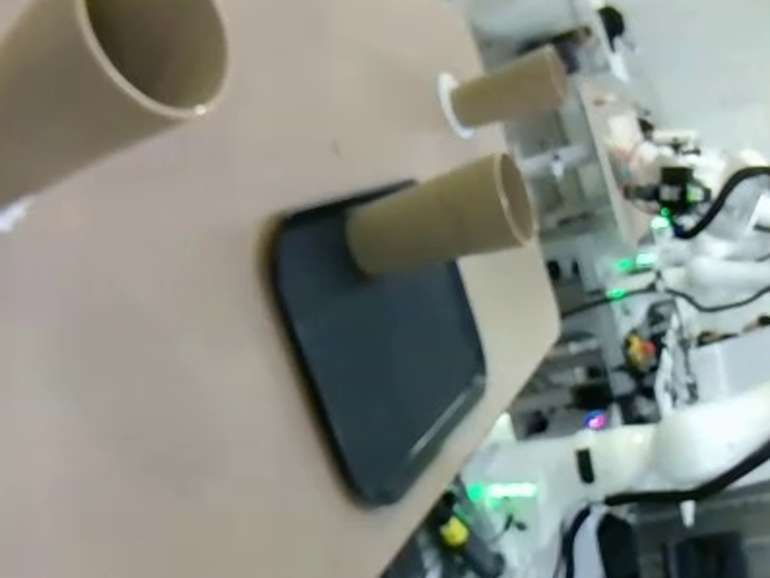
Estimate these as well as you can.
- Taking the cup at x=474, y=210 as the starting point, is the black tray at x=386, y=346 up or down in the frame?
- Down.
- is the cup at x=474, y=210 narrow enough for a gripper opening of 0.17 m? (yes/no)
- Yes.
